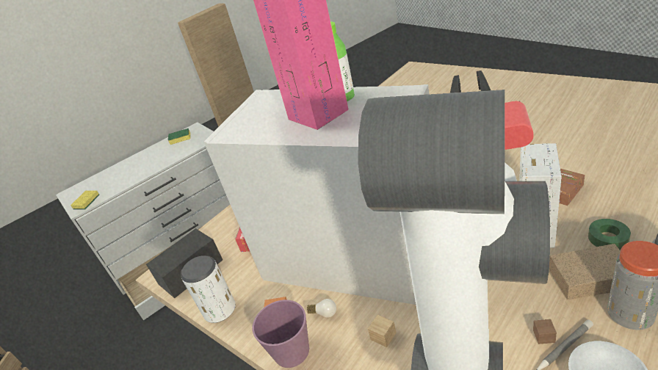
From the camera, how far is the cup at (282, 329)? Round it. roughly 83 cm
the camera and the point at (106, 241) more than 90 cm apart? yep
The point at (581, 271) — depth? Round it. roughly 78 cm
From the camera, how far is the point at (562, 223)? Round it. roughly 92 cm
